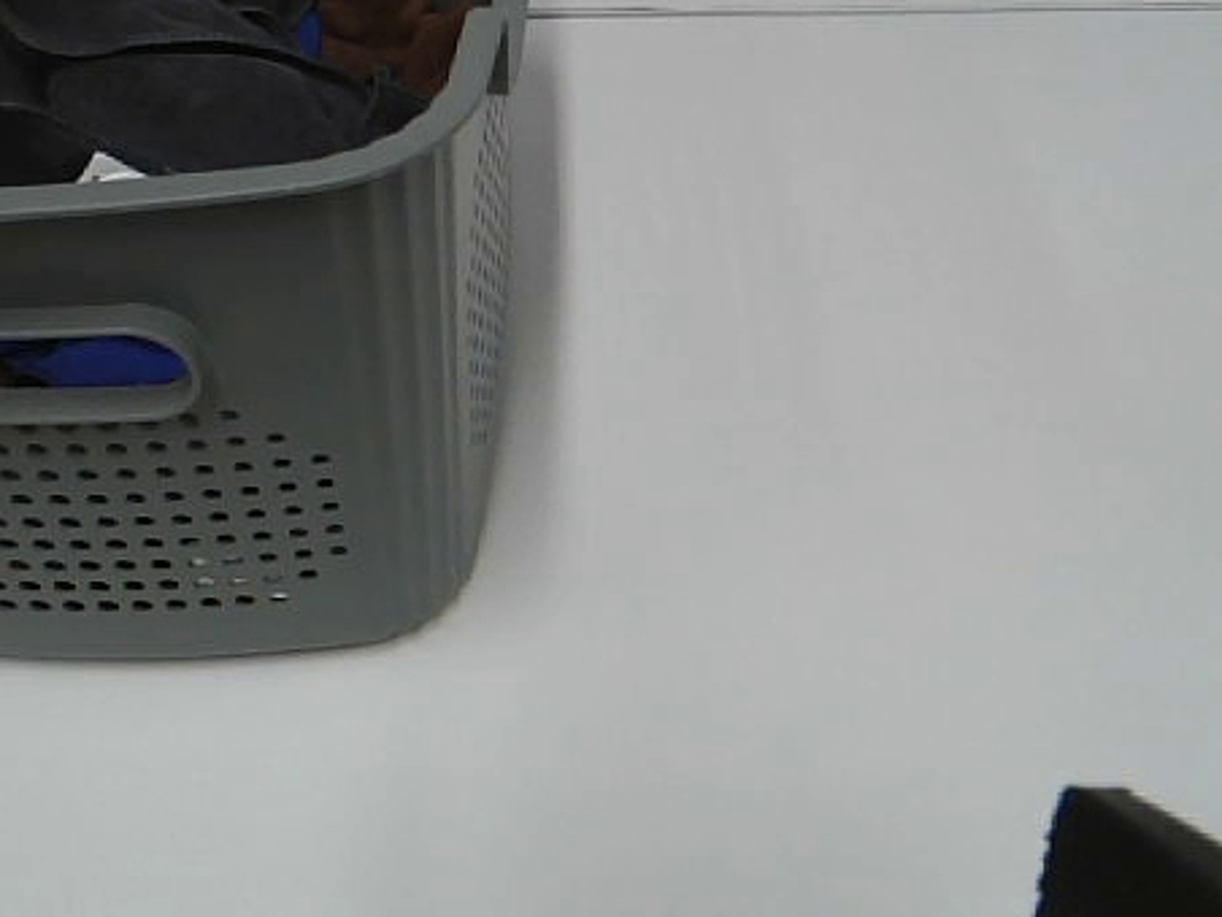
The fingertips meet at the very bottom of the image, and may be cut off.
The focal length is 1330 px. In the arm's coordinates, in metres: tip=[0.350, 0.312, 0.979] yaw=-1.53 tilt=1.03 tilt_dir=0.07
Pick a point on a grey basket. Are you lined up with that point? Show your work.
Grey basket: pixel (328, 380)
Going straight down, the gripper lands: below the image
Gap right in the image ~ -0.048 m
Gap up in the image ~ 0.188 m
Image right, in the arm's axes = (cos(yaw), sin(yaw)) = (cos(-1.53), sin(-1.53)) = (0.041, -0.999)
Image up, in the arm's axes = (-sin(yaw), cos(yaw)) = (0.999, 0.041)
Move = gap right * image right + gap up * image up = -0.048 * (0.041, -0.999) + 0.188 * (0.999, 0.041) = (0.186, 0.056) m
New position = tip + move = (0.350, 0.312) + (0.186, 0.056) = (0.536, 0.368) m
Length of the move = sqrt(0.186**2 + 0.056**2) = 0.194 m
Lined up (within 0.02 m)? 0.194 >= 0.02, so no
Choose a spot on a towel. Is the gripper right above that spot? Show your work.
Towel: pixel (112, 55)
Going straight down, the gripper lands: below the image
Gap right in the image ~ -0.147 m
Gap up in the image ~ 0.386 m
Image right, in the arm's axes = (cos(yaw), sin(yaw)) = (cos(-1.53), sin(-1.53)) = (0.041, -0.999)
Image up, in the arm's axes = (-sin(yaw), cos(yaw)) = (0.999, 0.041)
Move = gap right * image right + gap up * image up = -0.147 * (0.041, -0.999) + 0.386 * (0.999, 0.041) = (0.380, 0.163) m
New position = tip + move = (0.350, 0.312) + (0.380, 0.163) = (0.730, 0.475) m
Length of the move = sqrt(0.380**2 + 0.163**2) = 0.413 m
Lined up (within 0.02 m)? 0.413 >= 0.02, so no
